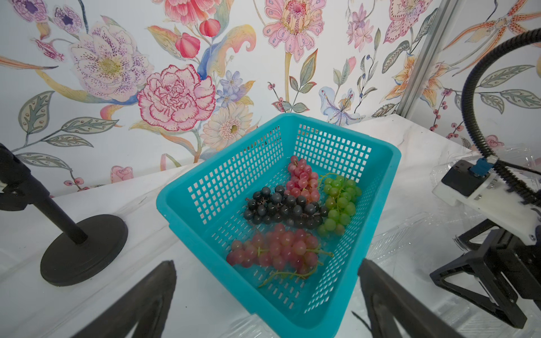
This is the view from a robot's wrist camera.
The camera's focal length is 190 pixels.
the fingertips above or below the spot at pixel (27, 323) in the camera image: above
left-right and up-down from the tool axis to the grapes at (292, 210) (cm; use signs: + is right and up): [4.3, -13.1]
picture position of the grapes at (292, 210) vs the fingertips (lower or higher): higher
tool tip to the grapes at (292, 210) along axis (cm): 20.2
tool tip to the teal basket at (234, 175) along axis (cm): 25.3
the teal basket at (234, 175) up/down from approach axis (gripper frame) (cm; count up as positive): -9.3
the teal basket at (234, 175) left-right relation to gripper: left
